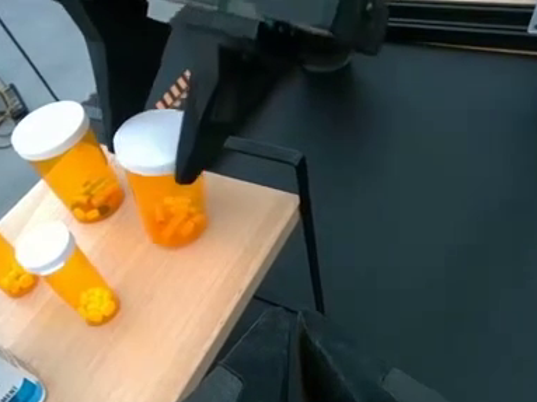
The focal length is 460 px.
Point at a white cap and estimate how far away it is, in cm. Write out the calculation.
Position in the image: (51, 129)
Edge pixels: (14, 149), (85, 113)
Span in the image = √((85 − 14)² + (149 − 113)²) = 80 px
Physical span ≈ 4.5 cm
Depth = focal length × physical span ÷ span in the image = 460 × 4.5 ÷ 80 = 25.9 cm
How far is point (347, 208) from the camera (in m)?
0.463
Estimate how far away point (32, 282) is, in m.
0.276
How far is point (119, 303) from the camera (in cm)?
25.7
